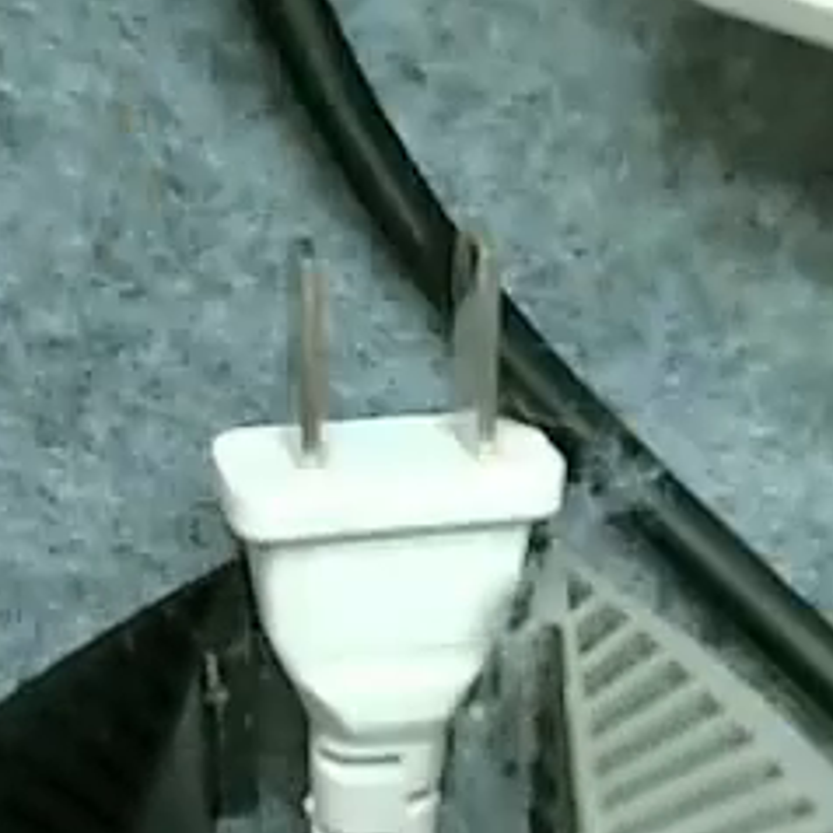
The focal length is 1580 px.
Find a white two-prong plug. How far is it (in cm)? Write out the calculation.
Position in the image: (386, 526)
Endpoints: (257, 605), (529, 540)
Size in the image = √((529 - 257)² + (605 - 540)²) = 280 px
Physical size ≈ 2.0 cm
Distance from the camera = focal length × physical size / size in the image = 1580 × 2.0 / 280 = 11.3 cm
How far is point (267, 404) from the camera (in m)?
0.126
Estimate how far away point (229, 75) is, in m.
0.121
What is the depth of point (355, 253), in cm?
12.2
